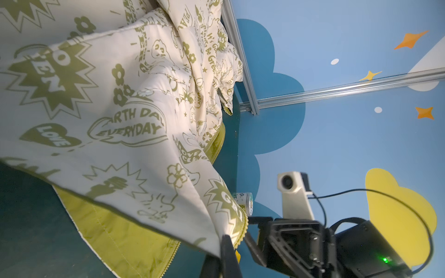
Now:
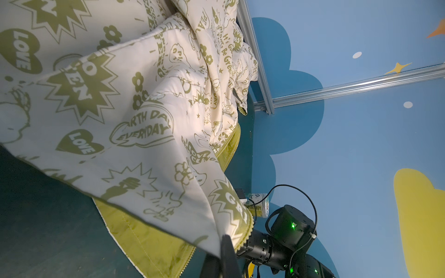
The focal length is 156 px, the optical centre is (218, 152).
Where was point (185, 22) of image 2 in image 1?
[167, 19]
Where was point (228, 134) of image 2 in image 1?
[212, 134]
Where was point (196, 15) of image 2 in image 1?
[178, 12]
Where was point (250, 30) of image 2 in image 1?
[235, 31]
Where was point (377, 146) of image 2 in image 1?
[352, 147]
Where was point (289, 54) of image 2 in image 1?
[273, 57]
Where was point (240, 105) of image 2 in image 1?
[226, 105]
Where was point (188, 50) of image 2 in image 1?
[171, 47]
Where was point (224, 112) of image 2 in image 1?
[208, 112]
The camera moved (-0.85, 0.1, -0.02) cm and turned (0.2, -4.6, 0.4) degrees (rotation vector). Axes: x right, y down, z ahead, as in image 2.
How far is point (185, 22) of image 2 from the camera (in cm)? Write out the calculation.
In image 1: (167, 19)
Lens distortion: small, but non-square pixels can throw off triangulation
Estimated depth ≈ 23.2 cm
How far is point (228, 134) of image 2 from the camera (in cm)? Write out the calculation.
In image 1: (212, 134)
Lens distortion: small
With the camera's turn undone = (212, 134) rotated by (-0.2, 4.6, -0.4) degrees = (224, 135)
Parallax in x = 224 − 228 = -4 px, too small to triangulate
Estimated depth ≈ 33.6 cm
